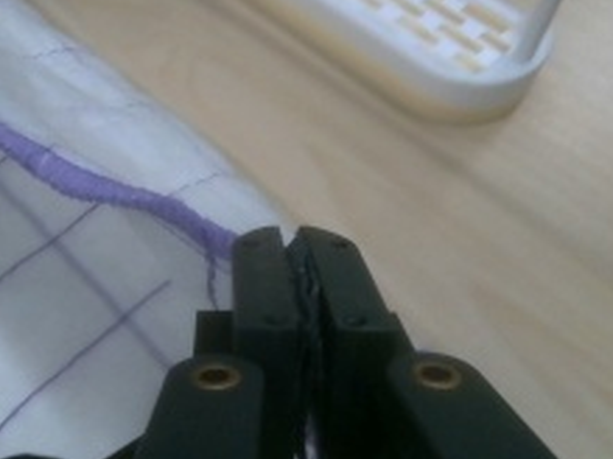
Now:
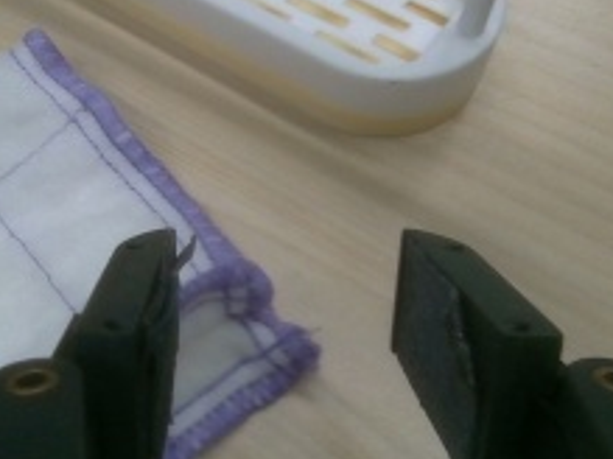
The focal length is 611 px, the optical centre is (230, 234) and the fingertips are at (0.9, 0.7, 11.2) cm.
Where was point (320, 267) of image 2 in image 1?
[395, 200]
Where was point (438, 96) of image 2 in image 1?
[493, 98]
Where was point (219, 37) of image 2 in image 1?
[345, 40]
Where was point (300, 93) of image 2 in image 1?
[397, 86]
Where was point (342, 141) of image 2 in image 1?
[423, 123]
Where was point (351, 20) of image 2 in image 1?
[440, 41]
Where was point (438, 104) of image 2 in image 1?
[492, 104]
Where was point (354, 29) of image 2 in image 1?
[441, 47]
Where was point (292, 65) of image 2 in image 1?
[395, 65]
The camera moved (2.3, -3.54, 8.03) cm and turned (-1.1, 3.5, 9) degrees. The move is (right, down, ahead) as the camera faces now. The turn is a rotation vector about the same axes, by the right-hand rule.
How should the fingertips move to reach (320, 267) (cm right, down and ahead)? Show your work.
Same point in image 1: (395, 200)
Lens distortion: small
Corrected for the turn = (395, 200) rotated by (1.1, -3.5, -9) degrees = (348, 167)
Parallax in y = 167 - 267 = -100 px
Pixels from centre = 167 - 234 = -67 px
Depth = (focal length · move down - pixels from centre · move ahead) / parallax = (611 · (-3.54) - (-67) · 8.03) / (-100) = (-2162.94 - (-538.01)) / (-100) = -1624.93 / (-100) = 16.2 cm
Right of the camera = (x - centre x) · depth / focal length = (320 - 230) · 16.2 / 611 = 2.4 cm
Down from the camera = (y - centre y) · depth / focal length = (267 - 234) · 16.2 / 611 = 0.9 cm
Offset = (right, down, depth) - fingertips = (2.4, 0.9, 16.2) - (0.9, 0.7, 11.2) = (1.5, 0.2, 5.0) cm
Between the fingers? no
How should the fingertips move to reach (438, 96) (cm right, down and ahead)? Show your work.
Same point in image 1: (493, 98)
Lens distortion: small
Corrected for the turn = (493, 98) rotated by (1.1, -3.5, -9) degrees = (426, 53)
Parallax in y = 53 - 96 = -43 px
Pixels from centre = 53 - 234 = -181 px
Depth = (focal length · move down - pixels from centre · move ahead) / parallax = (611 · (-3.54) - (-181) · 8.03) / (-43) = (-2162.94 - (-1453.43)) / (-43) = -709.51 / (-43) = 16.5 cm
Right of the camera = (x - centre x) · depth / focal length = (438 - 230) · 16.5 / 611 = 5.6 cm
Down from the camera = (y - centre y) · depth / focal length = (96 - 234) · 16.5 / 611 = -3.7 cm
Offset = (right, down, depth) - fingertips = (5.6, -3.7, 16.5) - (0.9, 0.7, 11.2) = (4.7, -4.4, 5.3) cm
Between the fingers? no
